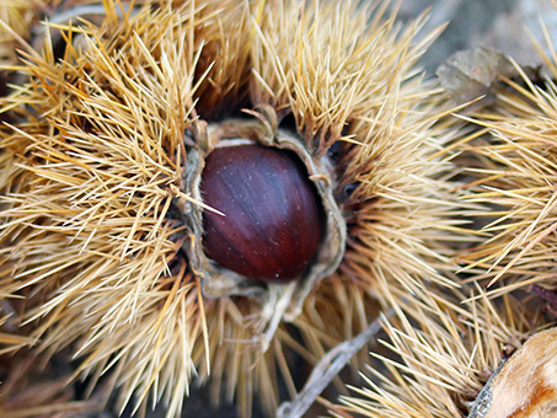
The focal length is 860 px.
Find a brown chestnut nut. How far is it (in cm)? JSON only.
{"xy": [261, 213], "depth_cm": 15.0}
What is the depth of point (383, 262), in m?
0.16
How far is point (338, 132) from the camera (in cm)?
15.4
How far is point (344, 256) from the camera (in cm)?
16.7
